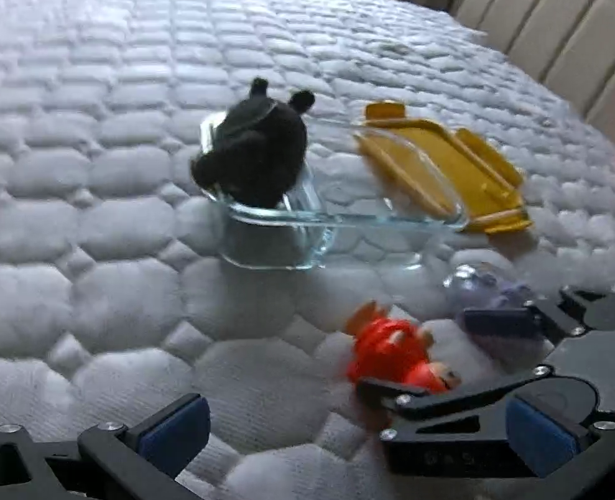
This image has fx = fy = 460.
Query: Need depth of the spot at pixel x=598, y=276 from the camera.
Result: 0.426 meters
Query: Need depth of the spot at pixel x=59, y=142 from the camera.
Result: 0.370 meters
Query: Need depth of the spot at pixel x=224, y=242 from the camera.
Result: 0.321 meters
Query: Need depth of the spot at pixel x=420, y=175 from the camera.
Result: 0.390 meters
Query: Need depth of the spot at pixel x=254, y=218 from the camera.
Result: 0.273 meters
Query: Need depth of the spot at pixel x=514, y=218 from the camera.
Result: 0.434 meters
